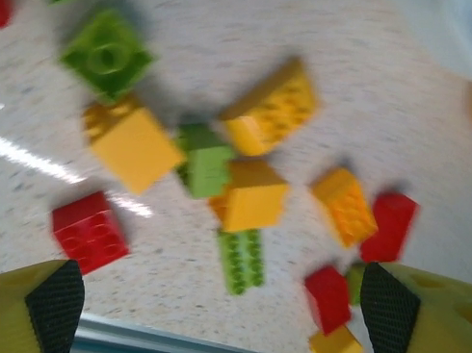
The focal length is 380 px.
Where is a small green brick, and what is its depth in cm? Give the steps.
Pixel: (106, 54)
Edge pixels: (82, 30), (134, 83)
Apparent size = √((134 − 82)² + (83 − 30)²) = 74 px
Physical size ≈ 3.1 cm
Depth = focal length × physical size ÷ apparent size = 380 × 3.1 ÷ 74 = 15.9 cm
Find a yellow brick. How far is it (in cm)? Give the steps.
Pixel: (127, 138)
Edge pixels: (100, 104), (158, 179)
Apparent size = √((158 − 100)² + (179 − 104)²) = 95 px
Physical size ≈ 4.7 cm
Depth = focal length × physical size ÷ apparent size = 380 × 4.7 ÷ 95 = 18.8 cm
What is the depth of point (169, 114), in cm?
21.3
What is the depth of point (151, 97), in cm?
20.5
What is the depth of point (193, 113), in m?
0.219
